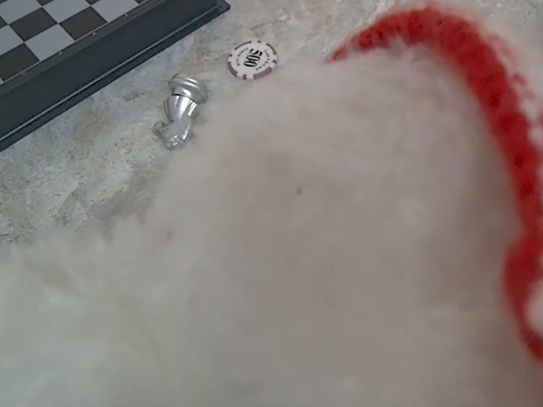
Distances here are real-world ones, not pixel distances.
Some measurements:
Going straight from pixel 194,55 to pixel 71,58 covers 8.9 cm.
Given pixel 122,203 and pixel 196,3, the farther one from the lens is pixel 196,3.
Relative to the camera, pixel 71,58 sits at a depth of 46.1 cm.
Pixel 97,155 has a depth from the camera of 45.5 cm.
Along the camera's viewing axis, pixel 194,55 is 49.3 cm out.
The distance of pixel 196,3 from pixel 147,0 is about 4.0 cm.
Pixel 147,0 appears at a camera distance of 48.0 cm.
